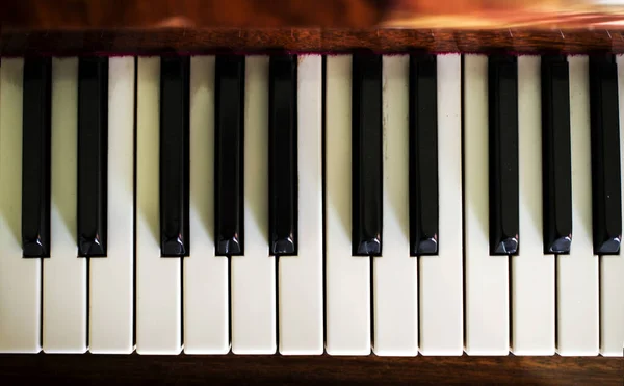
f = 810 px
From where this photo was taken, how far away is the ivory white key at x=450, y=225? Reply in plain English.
The ivory white key at x=450, y=225 appears at a camera distance of 40.2cm.

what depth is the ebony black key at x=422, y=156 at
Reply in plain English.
The ebony black key at x=422, y=156 appears at a camera distance of 39.4cm.

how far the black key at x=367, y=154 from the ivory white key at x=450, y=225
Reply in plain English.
distance from the black key at x=367, y=154 to the ivory white key at x=450, y=225 is roughly 5.5cm

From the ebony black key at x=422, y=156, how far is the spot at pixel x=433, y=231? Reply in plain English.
Going straight from the ebony black key at x=422, y=156 to the spot at pixel x=433, y=231 covers 3.7cm.

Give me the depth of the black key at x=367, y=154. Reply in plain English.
Looking through the camera, the black key at x=367, y=154 is about 39.4cm away.

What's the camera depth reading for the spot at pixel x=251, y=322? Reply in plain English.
The spot at pixel x=251, y=322 lies at roughly 40.4cm from the camera.

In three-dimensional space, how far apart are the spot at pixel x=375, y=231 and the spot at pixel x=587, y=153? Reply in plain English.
The distance of the spot at pixel x=375, y=231 from the spot at pixel x=587, y=153 is about 11.2cm.

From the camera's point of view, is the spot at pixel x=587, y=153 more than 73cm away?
no

